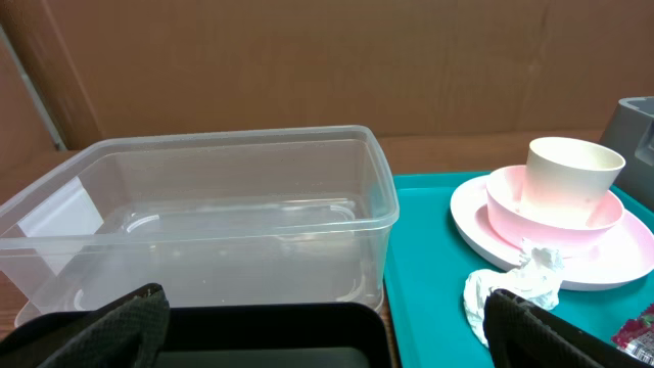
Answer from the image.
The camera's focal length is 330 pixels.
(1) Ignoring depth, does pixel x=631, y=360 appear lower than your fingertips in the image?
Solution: yes
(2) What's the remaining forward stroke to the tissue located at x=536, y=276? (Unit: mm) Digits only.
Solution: 135
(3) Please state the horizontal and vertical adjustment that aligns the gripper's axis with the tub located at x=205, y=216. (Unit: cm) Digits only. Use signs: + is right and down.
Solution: [-15.2, 14.6]
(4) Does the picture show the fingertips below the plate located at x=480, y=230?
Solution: yes
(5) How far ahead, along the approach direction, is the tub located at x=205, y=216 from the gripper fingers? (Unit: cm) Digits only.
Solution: 28.4
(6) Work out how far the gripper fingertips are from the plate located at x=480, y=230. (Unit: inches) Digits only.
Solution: 12.1
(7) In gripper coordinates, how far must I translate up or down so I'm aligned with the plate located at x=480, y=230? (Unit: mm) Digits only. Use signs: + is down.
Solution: 128
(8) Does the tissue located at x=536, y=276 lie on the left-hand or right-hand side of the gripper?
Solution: right
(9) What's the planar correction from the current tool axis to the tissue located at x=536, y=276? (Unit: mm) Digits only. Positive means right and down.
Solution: [169, 111]
